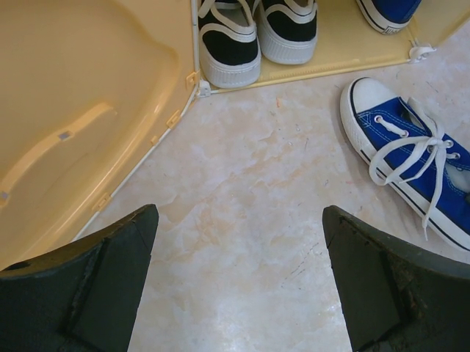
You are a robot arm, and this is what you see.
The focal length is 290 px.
does the gripper need to shift right to line up with the black-and-white shoe near (229, 47)
Write 1 for yes and 0 for no.
0
Quick one: lateral offset from the jaws to the blue sneaker near (399, 136) in meters?
0.193 m right.
In gripper-forward terms, how far away is the blue sneaker near (399, 136) from the tips in meters?
Approx. 0.183 m.
In gripper-forward terms, how far away is the black-and-white shoe near (229, 47) from the tips in meters?
Approx. 0.241 m.
